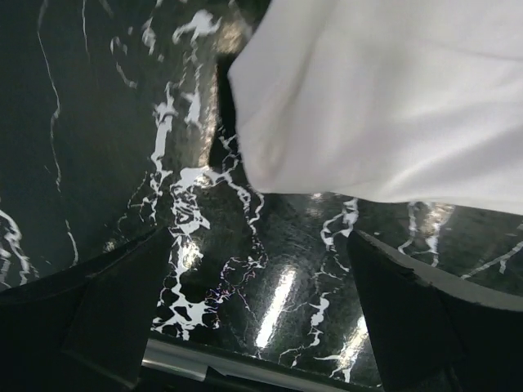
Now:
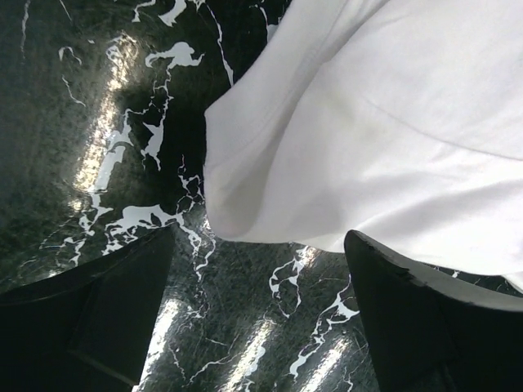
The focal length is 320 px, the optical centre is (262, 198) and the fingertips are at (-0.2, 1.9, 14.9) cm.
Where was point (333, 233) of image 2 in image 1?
[376, 181]
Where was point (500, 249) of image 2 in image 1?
out of view
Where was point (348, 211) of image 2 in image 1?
[390, 158]
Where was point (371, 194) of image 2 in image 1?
[417, 136]
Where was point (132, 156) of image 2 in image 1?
[179, 124]
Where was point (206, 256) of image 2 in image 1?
[256, 211]
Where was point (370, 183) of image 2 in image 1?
[413, 124]
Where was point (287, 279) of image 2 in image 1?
[339, 232]
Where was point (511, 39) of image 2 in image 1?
out of view
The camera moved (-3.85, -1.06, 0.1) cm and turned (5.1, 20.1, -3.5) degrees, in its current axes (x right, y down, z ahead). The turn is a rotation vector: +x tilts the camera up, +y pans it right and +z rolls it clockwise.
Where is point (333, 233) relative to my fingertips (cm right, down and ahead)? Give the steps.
Match in image 1: (376, 181)
Lens distortion: small
With the camera's turn undone = (376, 181) rotated by (-5.1, -20.1, 3.5) degrees = (259, 213)
Shift in x = 259 − 333 = -74 px
Pixels from centre = 259 − 262 = -3 px
Depth = (focal length × move right − pixels from centre × move ahead) ÷ shift = (320 × (-3.85) − (-3) × 0.1) ÷ (-74) = (-1232 − (-0.3)) ÷ (-74) = -1231.7 ÷ (-74) = 16.6 cm
Right of the camera = (x − centre x) × depth ÷ focal length = (333 − 262) × 16.6 ÷ 320 = 3.7 cm
Down from the camera = (y − centre y) × depth ÷ focal length = (233 − 198) × 16.6 ÷ 320 = 1.8 cm
Offset = (right, down, depth) − fingertips = (3.7, 1.8, 16.6) − (-0.2, 1.9, 14.9) = (3.9, -0.1, 1.7) cm
Is that point where the fingertips would close? maybe
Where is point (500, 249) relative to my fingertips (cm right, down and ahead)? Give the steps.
Match in image 1: out of view, so can't triangulate
Depth ≈ 19.1 cm
Right of the camera ≈ 14.4 cm
Down from the camera ≈ 3.1 cm
Offset = (right, down, depth) − fingertips = (14.4, 3.1, 19.1) − (-0.2, 1.9, 14.9) = (14.6, 1.2, 4.2) cm
Is that point where the fingertips would close? no
